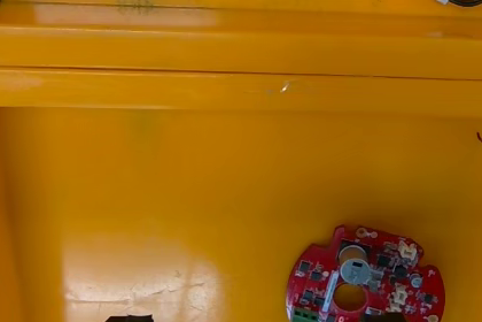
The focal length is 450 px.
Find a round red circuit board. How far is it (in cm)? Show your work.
Position in the image: (379, 273)
Opposite edges: (287, 297), (441, 277)
Size in pixels = sqrt((441 - 287)^2 + (297 - 277)^2) = 155 px
Real size ≈ 9.0 cm
Distance from the camera = focal length * real size / size in pixels = 450 * 9.0 / 155 = 26.1 cm
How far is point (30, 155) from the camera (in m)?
0.24
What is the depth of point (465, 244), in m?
0.27
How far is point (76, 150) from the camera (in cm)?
24.5
